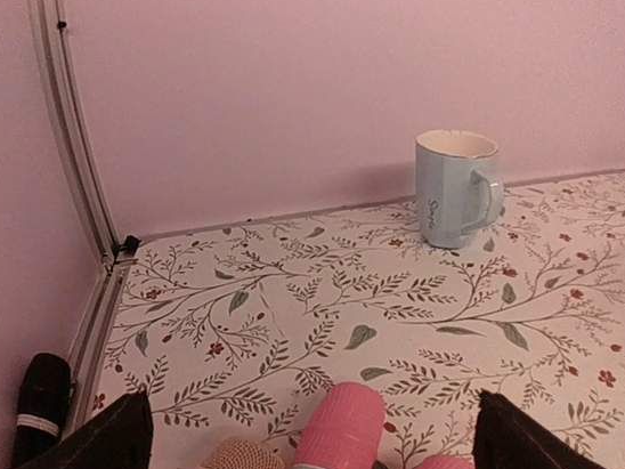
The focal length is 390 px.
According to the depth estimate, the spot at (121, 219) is 19 inches from the camera.
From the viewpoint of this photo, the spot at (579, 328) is 11 inches away.
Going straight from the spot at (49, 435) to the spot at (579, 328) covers 18 inches.
